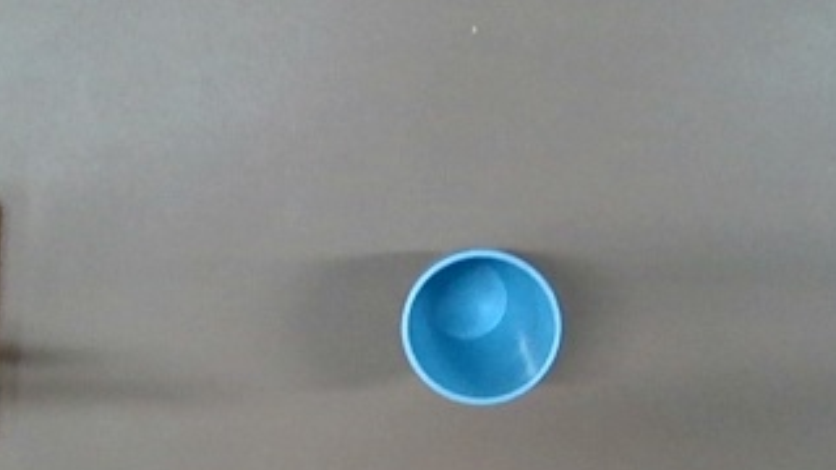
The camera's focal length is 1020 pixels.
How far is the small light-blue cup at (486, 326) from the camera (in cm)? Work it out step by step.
Actual size ≈ 8.9 cm
Endpoints: (403, 326), (560, 326)
Apparent size = 560 − 403 = 157 px
Distance from the camera = focal length × actual size ÷ apparent size = 1020 × 8.9 ÷ 157 = 57.8 cm
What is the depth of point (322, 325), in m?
0.61
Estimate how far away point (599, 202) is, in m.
0.60
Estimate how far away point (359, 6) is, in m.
0.58
